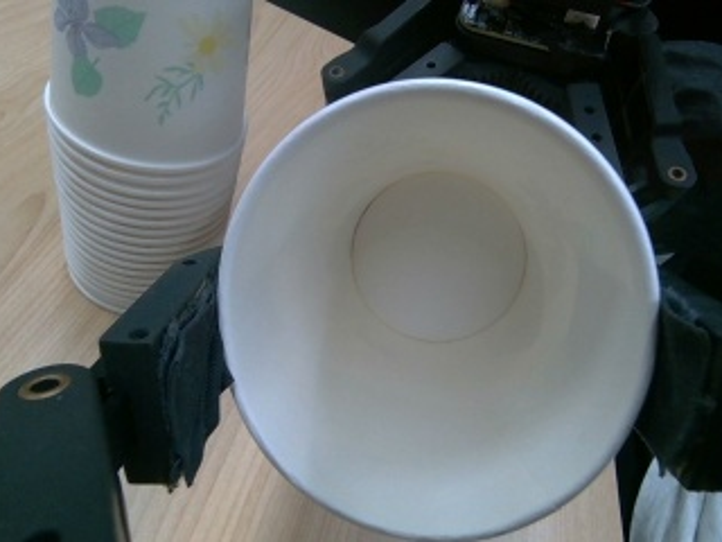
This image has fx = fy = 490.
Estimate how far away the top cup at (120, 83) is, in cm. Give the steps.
Actual span ≈ 6.2 cm
Endpoints: (50, 83), (244, 83)
Apparent span = 244 − 50 = 194 px
Distance = focal length × actual span ÷ apparent span = 490 × 6.2 ÷ 194 = 15.7 cm
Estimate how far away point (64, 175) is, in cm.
18.2
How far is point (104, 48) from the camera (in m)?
0.142
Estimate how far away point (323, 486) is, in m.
0.084
